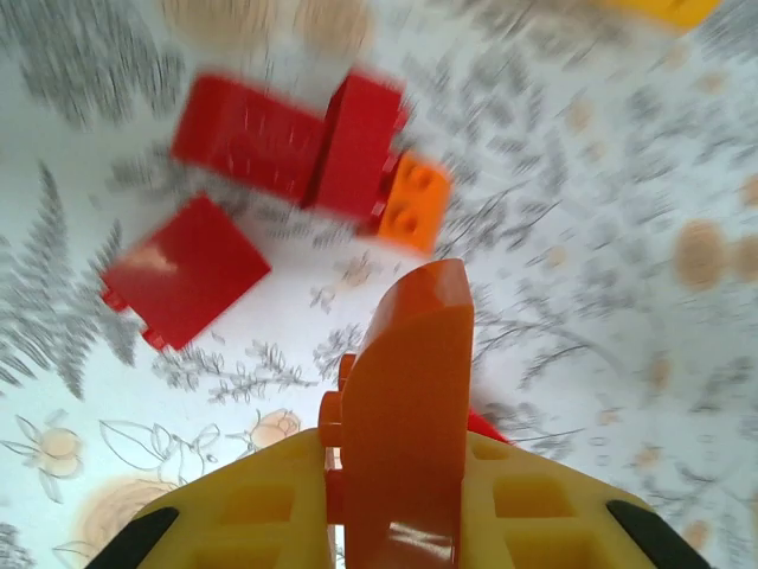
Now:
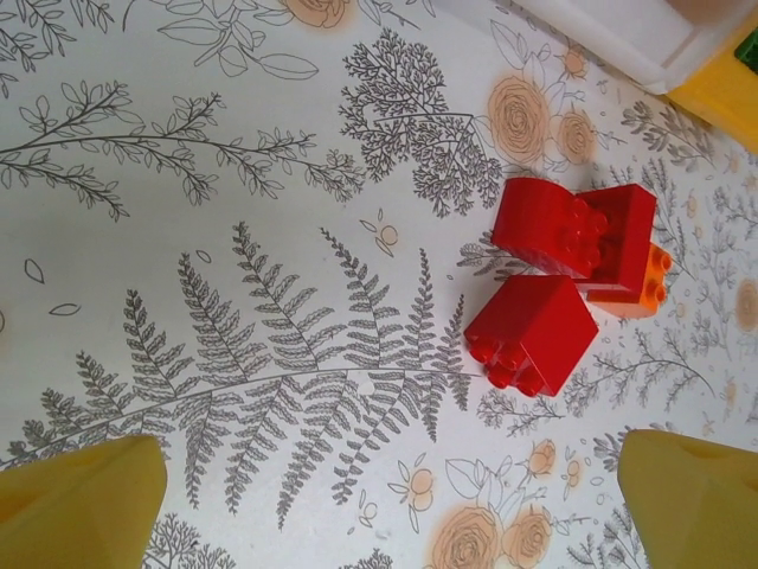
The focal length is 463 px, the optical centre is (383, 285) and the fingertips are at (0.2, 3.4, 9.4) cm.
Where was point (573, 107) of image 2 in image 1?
out of view
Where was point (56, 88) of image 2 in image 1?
out of view
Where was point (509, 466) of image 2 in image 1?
[215, 437]
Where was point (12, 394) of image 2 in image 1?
out of view
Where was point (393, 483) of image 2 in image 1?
[10, 441]
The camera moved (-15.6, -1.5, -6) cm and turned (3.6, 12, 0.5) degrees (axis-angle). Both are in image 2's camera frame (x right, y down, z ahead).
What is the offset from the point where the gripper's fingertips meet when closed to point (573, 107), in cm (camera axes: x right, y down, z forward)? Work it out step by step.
Match in image 1: out of view, so can't triangulate
Estimated depth ≈ 23.3 cm
Right of the camera = (x − centre x) × depth ÷ focal length = (573 − 383) × 23.3 ÷ 463 = 9.6 cm
Down from the camera = (y − centre y) × depth ÷ focal length = (107 − 285) × 23.3 ÷ 463 = -9.0 cm
Offset = (right, down, depth) − fingertips = (9.6, -9.0, 23.3) − (0.2, 3.4, 9.4) = (9.4, -12.4, 13.9) cm
Would the fingertips close on that exact spot? no
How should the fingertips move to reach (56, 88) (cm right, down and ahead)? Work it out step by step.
Match in image 1: out of view, so can't triangulate
Estimated depth ≈ 12.2 cm
Right of the camera = (x − centre x) × depth ÷ focal length = (56 − 383) × 12.2 ÷ 463 = -8.6 cm
Down from the camera = (y − centre y) × depth ÷ focal length = (88 − 285) × 12.2 ÷ 463 = -5.2 cm
Offset = (right, down, depth) − fingertips = (-8.6, -5.2, 12.2) − (0.2, 3.4, 9.4) = (-8.8, -8.6, 2.8) cm
Would the fingertips close on that exact spot? no
